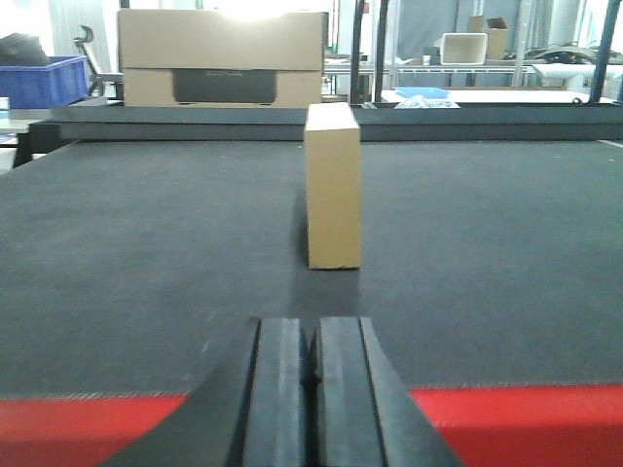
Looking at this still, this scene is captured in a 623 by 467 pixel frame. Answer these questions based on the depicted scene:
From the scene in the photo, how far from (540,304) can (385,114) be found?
736 mm

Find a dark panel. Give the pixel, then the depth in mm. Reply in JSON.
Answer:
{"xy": [224, 87], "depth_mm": 1102}

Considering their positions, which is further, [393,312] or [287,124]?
[287,124]

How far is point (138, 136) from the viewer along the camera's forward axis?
1.116m

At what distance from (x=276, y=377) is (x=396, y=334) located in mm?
326

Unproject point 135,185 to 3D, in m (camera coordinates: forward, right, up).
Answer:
(0.807, -0.277, 0.049)

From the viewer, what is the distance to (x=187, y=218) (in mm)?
657

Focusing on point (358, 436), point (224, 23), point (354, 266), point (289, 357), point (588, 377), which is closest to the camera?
point (358, 436)

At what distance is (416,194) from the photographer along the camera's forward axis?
2.524 feet

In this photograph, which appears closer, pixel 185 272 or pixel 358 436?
pixel 358 436

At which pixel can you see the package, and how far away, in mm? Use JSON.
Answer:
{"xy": [333, 186], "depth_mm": 452}

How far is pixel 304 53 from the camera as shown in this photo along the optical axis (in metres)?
1.080

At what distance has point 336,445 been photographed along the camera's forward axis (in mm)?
73

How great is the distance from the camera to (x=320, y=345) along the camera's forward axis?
10.0cm

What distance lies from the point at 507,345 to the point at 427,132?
81.2 cm

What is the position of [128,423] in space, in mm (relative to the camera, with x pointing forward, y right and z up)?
(283, -100, -122)

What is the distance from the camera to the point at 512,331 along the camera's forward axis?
0.401 m

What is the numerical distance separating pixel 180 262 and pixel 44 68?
1.485 metres

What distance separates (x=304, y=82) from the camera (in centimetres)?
110.5
